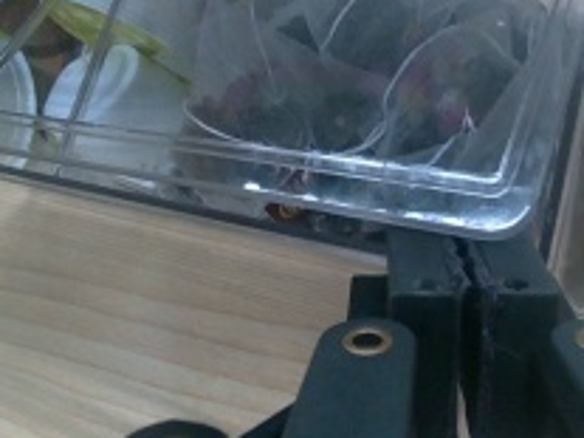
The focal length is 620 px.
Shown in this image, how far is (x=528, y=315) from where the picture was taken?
2.92 inches

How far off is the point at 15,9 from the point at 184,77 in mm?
61

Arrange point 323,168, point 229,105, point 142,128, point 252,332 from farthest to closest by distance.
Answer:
point 252,332
point 142,128
point 229,105
point 323,168

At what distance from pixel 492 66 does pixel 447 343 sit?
90mm

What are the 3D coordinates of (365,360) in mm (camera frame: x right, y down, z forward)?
(8, 16, 68)

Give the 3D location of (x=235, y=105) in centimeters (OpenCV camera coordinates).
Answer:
(-1.4, -2.9, 16.3)

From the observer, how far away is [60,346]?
23.9 cm

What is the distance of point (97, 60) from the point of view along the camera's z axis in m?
0.196

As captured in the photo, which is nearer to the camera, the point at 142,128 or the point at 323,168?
the point at 323,168

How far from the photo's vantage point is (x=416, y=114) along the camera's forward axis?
5.94 inches

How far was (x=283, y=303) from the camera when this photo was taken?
0.711ft

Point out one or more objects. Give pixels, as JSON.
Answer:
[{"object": "clear drawer", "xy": [218, 49]}]

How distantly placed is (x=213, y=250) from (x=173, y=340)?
1.56 inches

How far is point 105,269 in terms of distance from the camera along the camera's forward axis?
10.16 inches

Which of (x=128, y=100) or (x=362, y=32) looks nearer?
(x=362, y=32)

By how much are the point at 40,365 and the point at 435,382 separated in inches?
7.52

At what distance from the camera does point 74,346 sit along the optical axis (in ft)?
0.776

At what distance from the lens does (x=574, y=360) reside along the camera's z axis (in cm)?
6.4
